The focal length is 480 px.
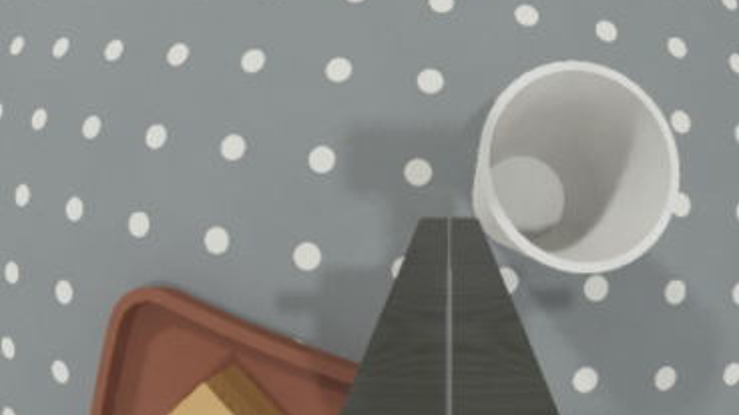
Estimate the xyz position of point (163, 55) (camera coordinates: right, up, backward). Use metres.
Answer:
(-0.117, 0.081, -0.242)

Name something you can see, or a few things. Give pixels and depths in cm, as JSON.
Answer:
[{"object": "tray", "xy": [169, 369], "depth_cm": 22.0}, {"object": "cup", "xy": [575, 169], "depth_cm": 19.6}]

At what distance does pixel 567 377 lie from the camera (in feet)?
0.681

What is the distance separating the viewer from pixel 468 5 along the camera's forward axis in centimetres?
23.2

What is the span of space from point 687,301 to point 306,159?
8.18 inches

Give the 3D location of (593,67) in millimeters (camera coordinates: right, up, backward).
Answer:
(71, 44, -135)

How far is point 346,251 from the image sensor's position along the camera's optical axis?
0.223m

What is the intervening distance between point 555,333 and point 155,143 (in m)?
0.222

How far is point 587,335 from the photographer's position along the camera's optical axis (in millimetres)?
209

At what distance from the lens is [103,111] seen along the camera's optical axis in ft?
0.791

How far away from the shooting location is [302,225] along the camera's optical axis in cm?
22.5

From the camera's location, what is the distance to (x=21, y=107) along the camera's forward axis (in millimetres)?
247

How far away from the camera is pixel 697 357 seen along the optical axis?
7.94 inches
